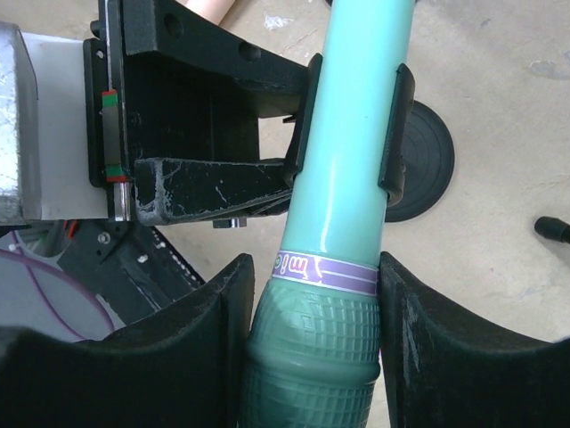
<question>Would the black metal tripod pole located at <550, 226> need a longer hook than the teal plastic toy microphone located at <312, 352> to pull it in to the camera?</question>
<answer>yes</answer>
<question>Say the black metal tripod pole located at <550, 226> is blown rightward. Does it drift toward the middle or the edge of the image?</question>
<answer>the edge</answer>
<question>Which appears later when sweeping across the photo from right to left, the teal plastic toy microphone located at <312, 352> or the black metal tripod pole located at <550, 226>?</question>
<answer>the teal plastic toy microphone</answer>
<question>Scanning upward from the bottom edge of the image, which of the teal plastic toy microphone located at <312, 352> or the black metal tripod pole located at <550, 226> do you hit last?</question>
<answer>the black metal tripod pole</answer>
